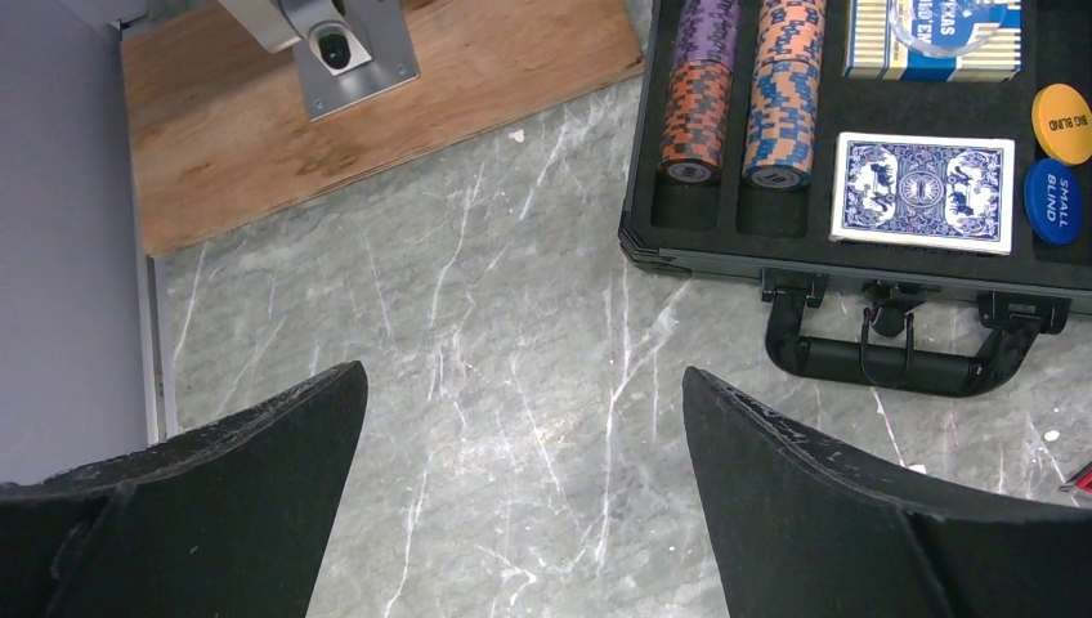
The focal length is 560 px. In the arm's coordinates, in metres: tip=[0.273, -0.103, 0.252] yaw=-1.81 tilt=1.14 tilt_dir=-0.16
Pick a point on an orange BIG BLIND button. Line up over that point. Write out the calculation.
Orange BIG BLIND button: pixel (1059, 108)
Where the gripper would land: (594, 424)
Offset right in the image ≈ 0.273 m
Offset up in the image ≈ 0.174 m
Image right, in the arm's axes = (cos(yaw), sin(yaw)) = (cos(-1.81), sin(-1.81)) = (-0.237, -0.972)
Image up, in the arm's axes = (-sin(yaw), cos(yaw)) = (0.972, -0.237)
Move = offset right × image right + offset up × image up = 0.273 × (-0.237, -0.972) + 0.174 × (0.972, -0.237) = (0.104, -0.307) m
Goal = tip + move = (0.273, -0.103) + (0.104, -0.307) = (0.377, -0.410) m
Distance to move = √(0.104² + (-0.307)²) = 0.324 m
Lined up before moving (within 0.02 m)? 0.324 ≥ 0.02, so no
